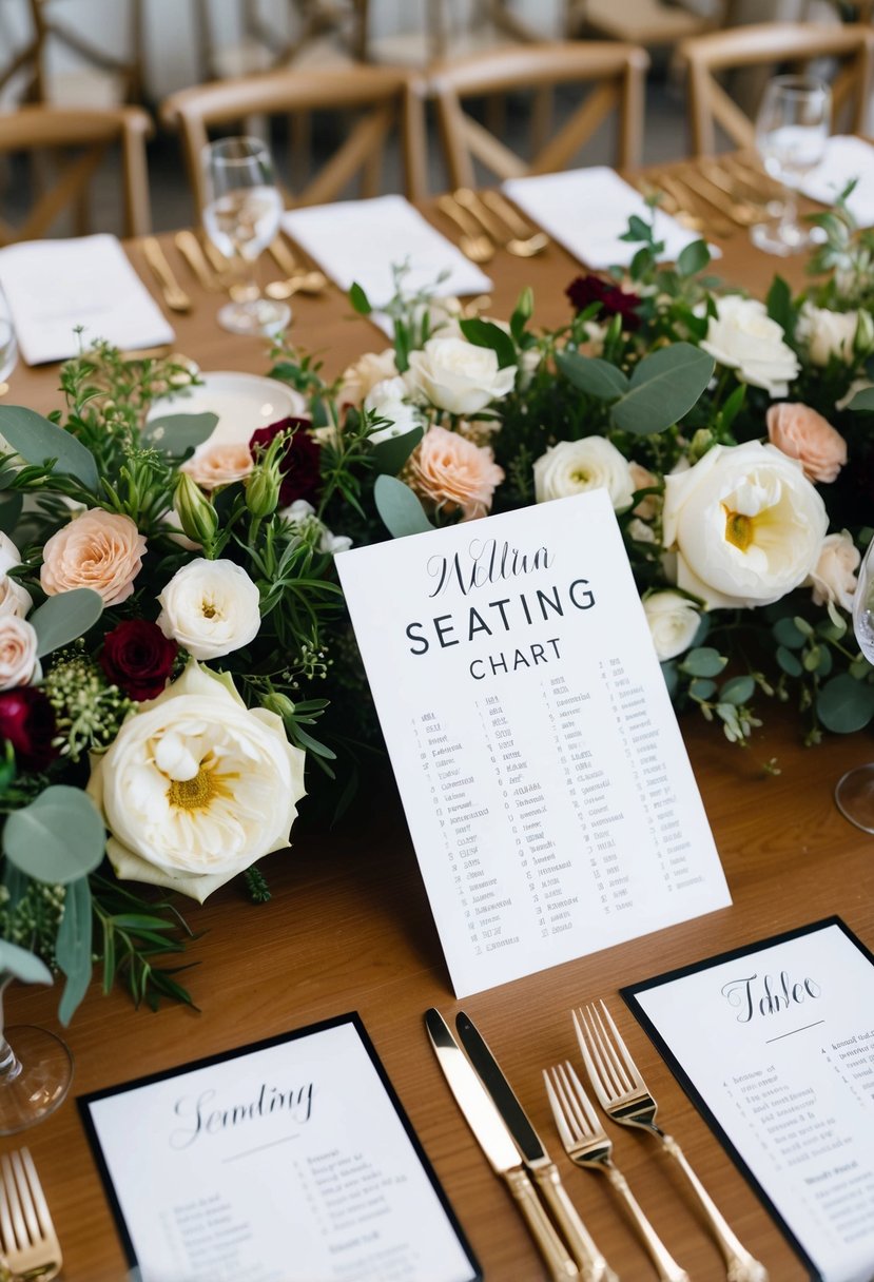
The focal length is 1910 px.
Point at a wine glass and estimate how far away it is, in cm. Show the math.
Location: (244, 227)
Opposite edges: (233, 137), (254, 332)
Size in pixels = √((254 - 233)² + (332 - 137)²) = 196 px
Physical size ≈ 16.7 cm
Distance = focal length × physical size / size in pixels = 1910 × 16.7 / 196 = 162.7 cm
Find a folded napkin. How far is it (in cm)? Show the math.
Location: (382, 248)
Opposite edges: (285, 219), (489, 280)
Size in pixels = √((489 - 285)² + (280 - 219)²) = 213 px
Physical size ≈ 19.4 cm
Distance = focal length × physical size / size in pixels = 1910 × 19.4 / 213 = 174.0 cm
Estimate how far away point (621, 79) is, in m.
2.045
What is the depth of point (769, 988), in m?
1.106
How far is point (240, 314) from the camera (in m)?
1.625
